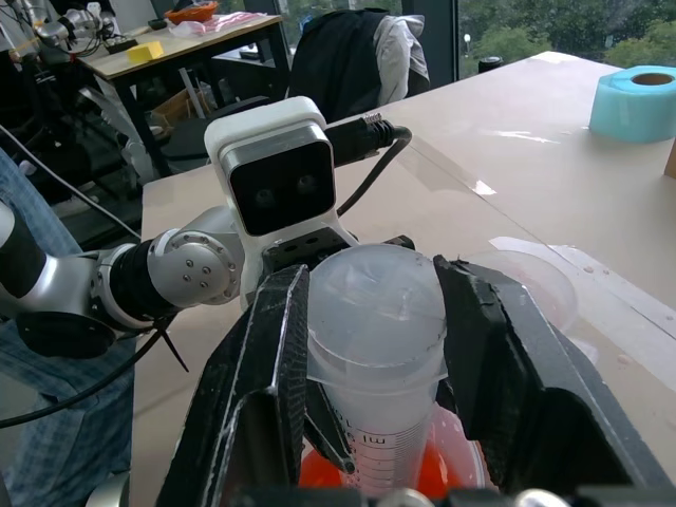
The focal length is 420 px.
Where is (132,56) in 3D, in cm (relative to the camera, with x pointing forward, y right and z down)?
(158.1, -76.6, -75.9)

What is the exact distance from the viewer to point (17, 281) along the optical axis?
0.912 ft

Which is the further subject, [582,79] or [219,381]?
[582,79]

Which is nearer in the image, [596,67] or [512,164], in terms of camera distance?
[512,164]

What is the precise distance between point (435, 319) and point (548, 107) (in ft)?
1.980

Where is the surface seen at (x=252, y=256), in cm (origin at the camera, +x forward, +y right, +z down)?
(19.7, -3.7, 0.1)

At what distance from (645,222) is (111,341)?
46.8 centimetres

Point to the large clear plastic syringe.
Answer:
(377, 349)

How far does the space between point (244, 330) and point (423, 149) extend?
0.543m

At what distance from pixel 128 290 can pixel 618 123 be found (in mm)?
537

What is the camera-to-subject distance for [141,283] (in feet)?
0.940

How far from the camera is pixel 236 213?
0.558ft

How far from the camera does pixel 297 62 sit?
3.748 feet

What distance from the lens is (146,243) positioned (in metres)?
0.291

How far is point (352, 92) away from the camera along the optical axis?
1.042m

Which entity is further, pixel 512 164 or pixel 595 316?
pixel 512 164

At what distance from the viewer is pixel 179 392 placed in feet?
1.094

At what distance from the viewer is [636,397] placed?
259mm
